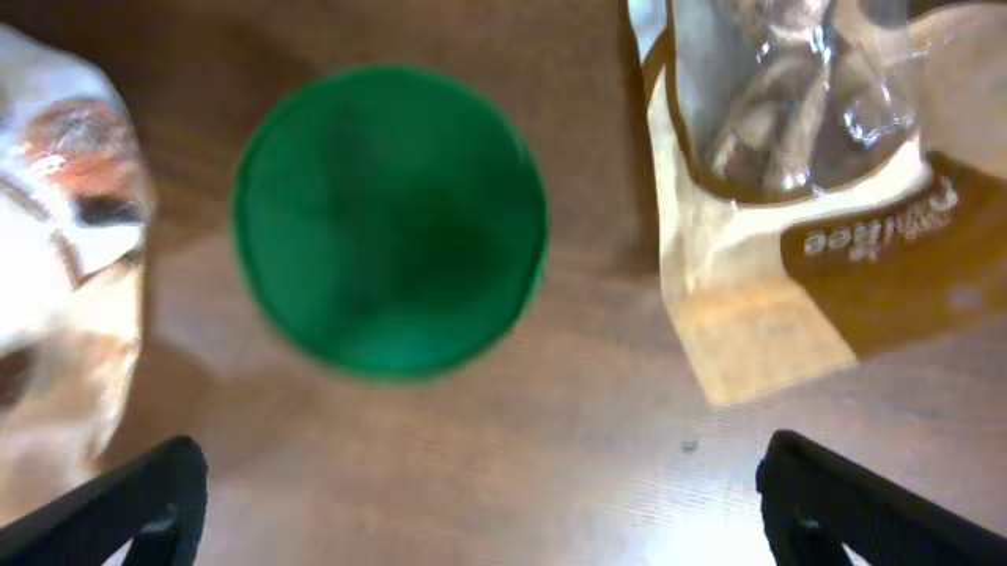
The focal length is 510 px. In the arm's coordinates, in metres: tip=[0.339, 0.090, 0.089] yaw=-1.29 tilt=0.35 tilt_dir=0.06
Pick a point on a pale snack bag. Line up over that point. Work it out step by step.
Pale snack bag: pixel (826, 102)
Going straight down, the gripper lands at: (481, 342)
Gap right in the image ≈ 0.108 m
Gap up in the image ≈ 0.083 m
Image right, in the arm's axes = (cos(yaw), sin(yaw)) = (cos(-1.29), sin(-1.29)) = (0.277, -0.961)
Image up, in the arm's axes = (-sin(yaw), cos(yaw)) = (0.961, 0.277)
Move = gap right * image right + gap up * image up = 0.108 * (0.277, -0.961) + 0.083 * (0.961, 0.277) = (0.110, -0.081) m
Goal = tip + move = (0.339, 0.090) + (0.110, -0.081) = (0.449, 0.009) m
Distance to move = sqrt(0.110^2 + (-0.081)^2) = 0.137 m
Already lined up (within 0.02 m)? 0.137 >= 0.02, so no
